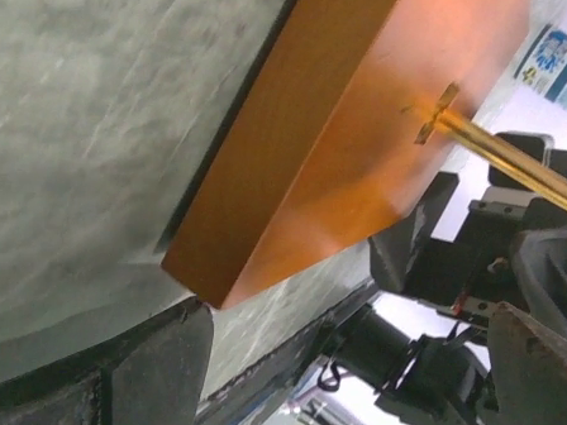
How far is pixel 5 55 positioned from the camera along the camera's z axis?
0.071m

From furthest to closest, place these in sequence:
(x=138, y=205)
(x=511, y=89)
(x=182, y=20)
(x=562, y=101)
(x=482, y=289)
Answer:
1. (x=511, y=89)
2. (x=562, y=101)
3. (x=482, y=289)
4. (x=138, y=205)
5. (x=182, y=20)

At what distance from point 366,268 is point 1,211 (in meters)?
0.409

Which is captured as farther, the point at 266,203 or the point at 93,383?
the point at 266,203

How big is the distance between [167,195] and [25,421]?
5.6cm

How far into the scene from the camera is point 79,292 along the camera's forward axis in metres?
0.115

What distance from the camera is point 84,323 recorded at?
0.124 metres

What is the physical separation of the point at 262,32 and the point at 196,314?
70mm

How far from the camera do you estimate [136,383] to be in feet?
0.349

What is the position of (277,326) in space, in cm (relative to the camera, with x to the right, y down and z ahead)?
(-0.2, 6.3, 30.0)

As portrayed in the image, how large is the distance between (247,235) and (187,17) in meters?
0.047

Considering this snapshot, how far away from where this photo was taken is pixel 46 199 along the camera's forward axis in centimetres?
9.1

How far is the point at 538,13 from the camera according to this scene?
421 millimetres

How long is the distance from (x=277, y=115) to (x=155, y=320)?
5.3 centimetres

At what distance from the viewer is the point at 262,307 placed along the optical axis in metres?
0.248

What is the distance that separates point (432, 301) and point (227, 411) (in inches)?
5.67

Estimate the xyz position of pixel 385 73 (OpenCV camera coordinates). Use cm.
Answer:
(2.3, -3.1, 12.3)

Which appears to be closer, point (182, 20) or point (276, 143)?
point (182, 20)

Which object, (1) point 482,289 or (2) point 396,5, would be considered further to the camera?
(1) point 482,289

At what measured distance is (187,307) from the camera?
0.139m

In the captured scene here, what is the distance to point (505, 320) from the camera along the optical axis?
12.3cm

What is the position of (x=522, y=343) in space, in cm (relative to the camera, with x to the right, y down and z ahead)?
(5.0, 2.7, 10.7)

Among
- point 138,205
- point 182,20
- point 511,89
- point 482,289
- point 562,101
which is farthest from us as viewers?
point 511,89
